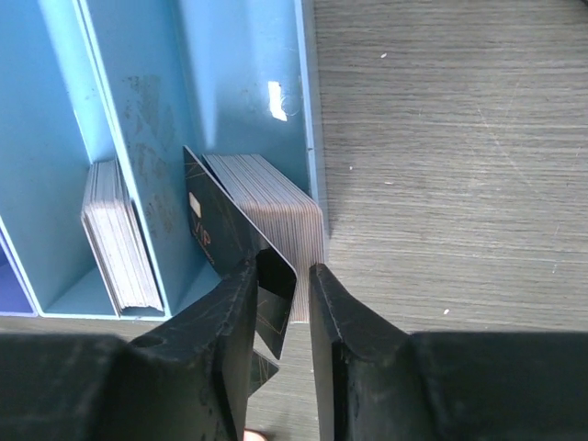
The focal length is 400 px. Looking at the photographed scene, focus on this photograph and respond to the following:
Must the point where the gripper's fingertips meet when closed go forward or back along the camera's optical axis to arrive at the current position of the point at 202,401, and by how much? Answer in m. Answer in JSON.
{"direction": "back", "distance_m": 0.094}

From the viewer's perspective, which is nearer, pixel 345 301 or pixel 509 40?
pixel 345 301

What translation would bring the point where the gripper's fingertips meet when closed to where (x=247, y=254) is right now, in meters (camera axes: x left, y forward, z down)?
(0.013, 0.001, -0.005)

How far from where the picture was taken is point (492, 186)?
0.206 meters

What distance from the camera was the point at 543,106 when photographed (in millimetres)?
186

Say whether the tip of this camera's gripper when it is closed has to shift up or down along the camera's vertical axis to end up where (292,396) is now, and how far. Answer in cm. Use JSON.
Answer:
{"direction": "down", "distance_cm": 11.6}

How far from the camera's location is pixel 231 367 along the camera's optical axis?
0.252ft

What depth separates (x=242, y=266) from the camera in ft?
0.429

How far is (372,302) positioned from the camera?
0.251 m

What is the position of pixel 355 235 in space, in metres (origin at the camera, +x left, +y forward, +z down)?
(-0.036, 0.232, 0.009)

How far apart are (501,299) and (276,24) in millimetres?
196

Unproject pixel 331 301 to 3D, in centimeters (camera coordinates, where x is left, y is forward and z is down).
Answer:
(-0.9, 9.8, 2.0)

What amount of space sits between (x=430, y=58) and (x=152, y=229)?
0.484ft

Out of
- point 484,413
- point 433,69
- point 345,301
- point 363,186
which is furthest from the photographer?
point 363,186

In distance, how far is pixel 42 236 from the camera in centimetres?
18.4

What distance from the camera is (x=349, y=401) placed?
57mm

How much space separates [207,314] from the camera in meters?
0.090

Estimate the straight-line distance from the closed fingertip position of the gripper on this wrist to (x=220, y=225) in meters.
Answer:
0.034

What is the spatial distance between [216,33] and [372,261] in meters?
0.150

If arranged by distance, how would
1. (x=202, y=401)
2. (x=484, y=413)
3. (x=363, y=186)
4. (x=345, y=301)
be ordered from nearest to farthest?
(x=484, y=413), (x=202, y=401), (x=345, y=301), (x=363, y=186)

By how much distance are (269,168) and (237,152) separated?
1.34 inches

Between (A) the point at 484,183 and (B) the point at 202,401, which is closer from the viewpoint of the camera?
(B) the point at 202,401

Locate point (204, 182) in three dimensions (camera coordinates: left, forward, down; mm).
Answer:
(39, 173, -17)

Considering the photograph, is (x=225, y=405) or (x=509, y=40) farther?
(x=509, y=40)

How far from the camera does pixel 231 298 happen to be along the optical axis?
0.330 feet

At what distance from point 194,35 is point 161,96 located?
0.131 ft
